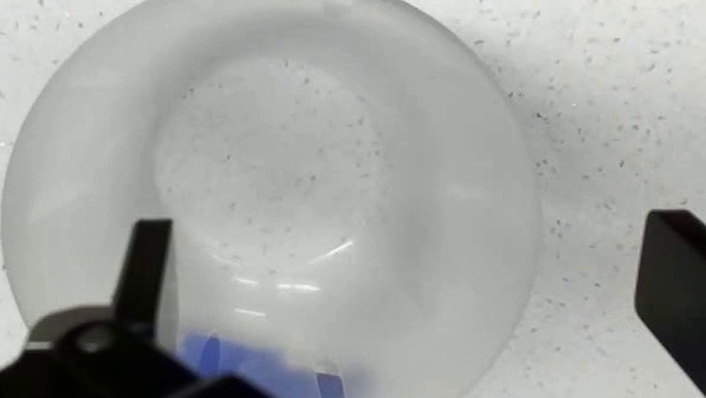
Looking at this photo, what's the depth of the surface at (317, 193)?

Depth: 41.2 centimeters.

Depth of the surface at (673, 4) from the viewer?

The camera is 41.2 centimeters from the surface at (673, 4).

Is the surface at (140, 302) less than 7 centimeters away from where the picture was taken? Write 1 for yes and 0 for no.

0

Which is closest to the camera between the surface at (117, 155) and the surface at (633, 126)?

The surface at (117, 155) sits closer.

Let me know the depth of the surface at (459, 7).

39.4 centimeters from the camera.

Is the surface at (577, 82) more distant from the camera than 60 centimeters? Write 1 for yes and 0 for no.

0

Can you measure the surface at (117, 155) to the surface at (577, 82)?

Somewhere around 21.4 centimeters.

